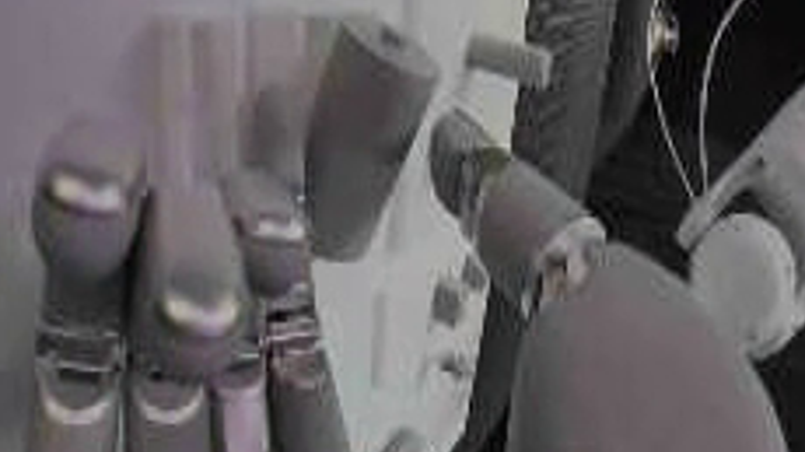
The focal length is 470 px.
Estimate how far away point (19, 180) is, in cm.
9.1
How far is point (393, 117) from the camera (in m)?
0.14
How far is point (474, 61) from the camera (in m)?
0.23
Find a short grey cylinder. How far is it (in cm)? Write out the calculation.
Location: (379, 82)
Edge pixels: (311, 125), (403, 158)
Apparent size = sqrt((403 - 311)**2 + (158 - 125)**2) = 98 px
Real size ~ 2.9 cm
Distance = focal length * real size / apparent size = 470 * 2.9 / 98 = 13.9 cm
